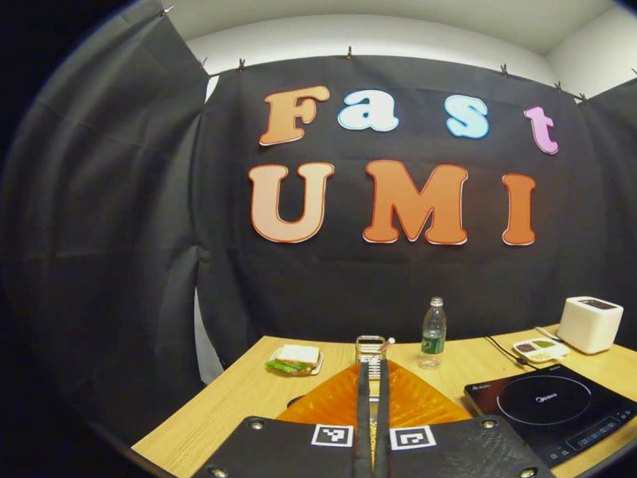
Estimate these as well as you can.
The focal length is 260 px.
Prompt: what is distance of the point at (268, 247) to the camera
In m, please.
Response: About 0.922 meters.

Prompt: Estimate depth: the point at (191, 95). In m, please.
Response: Its depth is about 0.846 meters.

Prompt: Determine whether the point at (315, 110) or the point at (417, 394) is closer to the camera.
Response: That would be the point at (417, 394).

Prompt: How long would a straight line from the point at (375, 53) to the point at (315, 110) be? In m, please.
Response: Estimated: 0.454 meters.

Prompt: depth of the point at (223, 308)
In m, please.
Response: Maybe 0.911 meters.

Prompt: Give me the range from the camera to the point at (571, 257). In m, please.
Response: Looks like 0.661 meters.

